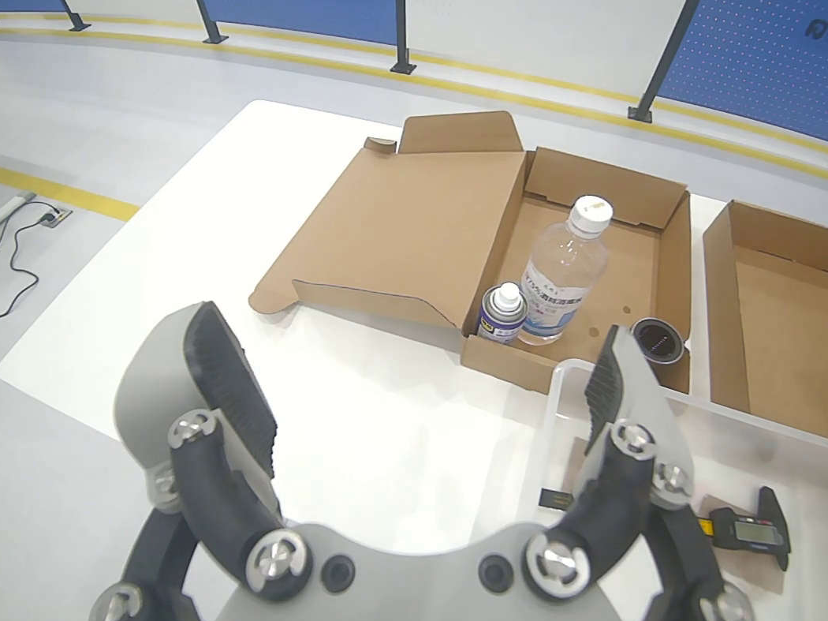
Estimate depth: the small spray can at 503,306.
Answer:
33.9 centimeters
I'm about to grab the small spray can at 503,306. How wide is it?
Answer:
4.1 centimeters
